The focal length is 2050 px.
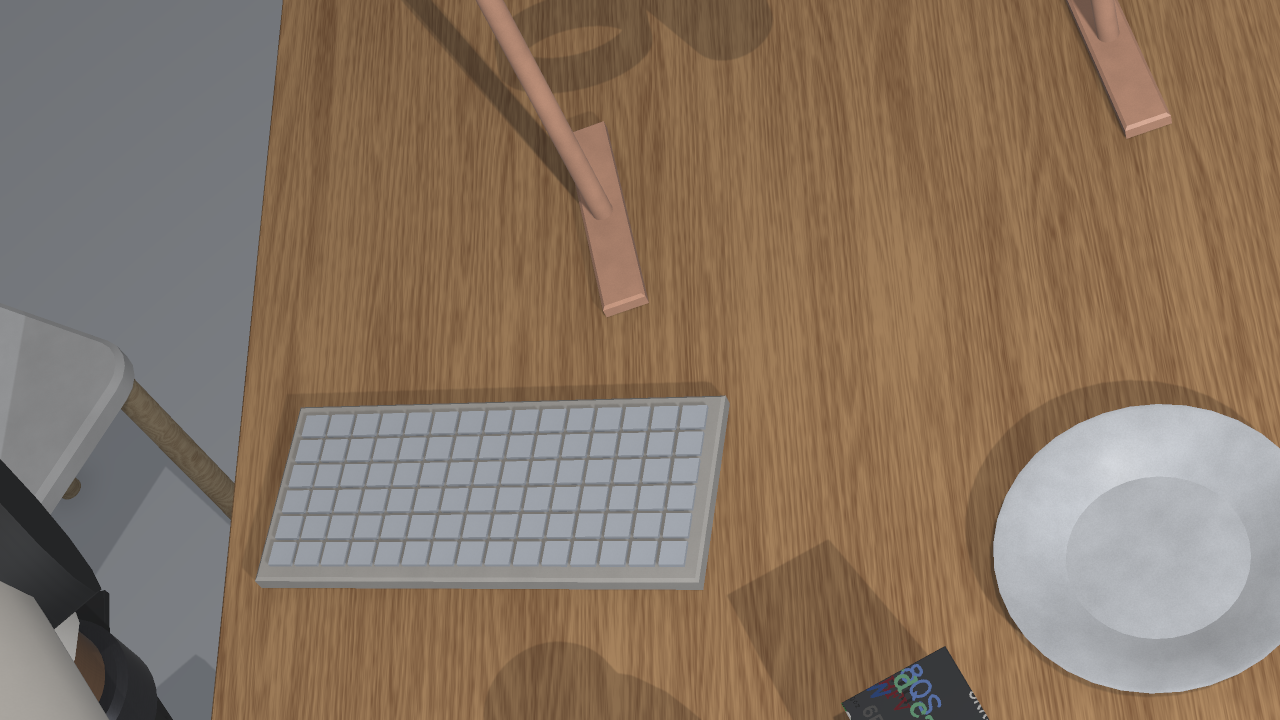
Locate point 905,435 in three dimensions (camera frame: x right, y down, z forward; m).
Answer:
(0.162, 0.046, 1.253)

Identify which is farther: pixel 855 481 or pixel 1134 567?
pixel 855 481

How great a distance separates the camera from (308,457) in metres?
1.361

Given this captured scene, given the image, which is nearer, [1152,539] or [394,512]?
[1152,539]

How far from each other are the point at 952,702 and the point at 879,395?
259 millimetres

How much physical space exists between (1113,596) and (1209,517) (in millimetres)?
72

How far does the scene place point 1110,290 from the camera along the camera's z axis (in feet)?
4.146

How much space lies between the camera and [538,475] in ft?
4.258

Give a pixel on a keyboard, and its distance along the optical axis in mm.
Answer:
(499,495), 1299 mm

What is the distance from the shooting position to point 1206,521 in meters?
1.160

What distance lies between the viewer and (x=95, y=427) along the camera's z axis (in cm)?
184.5

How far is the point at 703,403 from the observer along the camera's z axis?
1.293 m

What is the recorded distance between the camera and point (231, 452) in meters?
2.370

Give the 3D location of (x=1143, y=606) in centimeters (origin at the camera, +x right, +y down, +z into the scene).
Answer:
(28.1, 13.8, 114.5)

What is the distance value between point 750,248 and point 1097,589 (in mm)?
344

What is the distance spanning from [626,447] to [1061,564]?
282 millimetres

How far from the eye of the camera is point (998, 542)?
3.851ft
